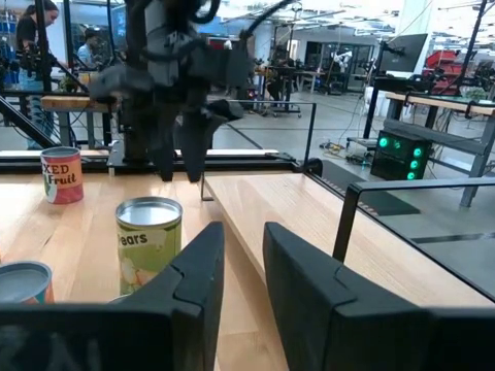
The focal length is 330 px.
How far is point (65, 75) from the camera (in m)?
2.11
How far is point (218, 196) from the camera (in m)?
0.52
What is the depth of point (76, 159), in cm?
56.6
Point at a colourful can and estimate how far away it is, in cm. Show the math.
Location: (61, 158)
Endpoints: (59, 148), (65, 203)
Span in pixels = √((65 − 59)² + (203 − 148)²) = 55 px
True span ≈ 9.6 cm
Distance from the camera = focal length × true span ÷ span in pixels = 330 × 9.6 ÷ 55 = 57.6 cm
